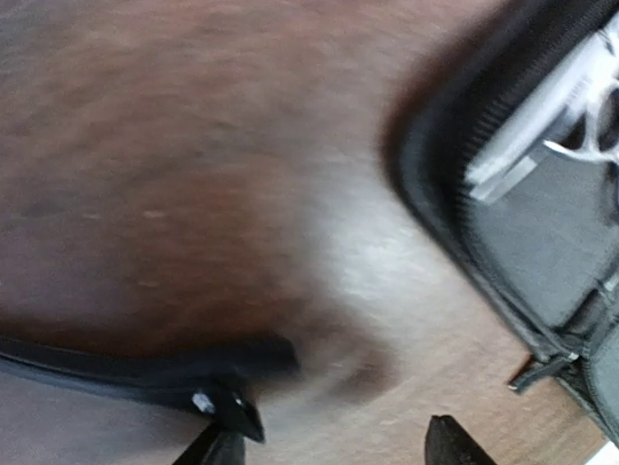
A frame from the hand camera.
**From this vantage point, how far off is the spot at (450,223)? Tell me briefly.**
Close to 8.5 centimeters.

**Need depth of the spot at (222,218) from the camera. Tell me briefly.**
7.9 centimeters from the camera.

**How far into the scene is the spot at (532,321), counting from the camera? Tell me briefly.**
Looks like 10.4 centimeters.

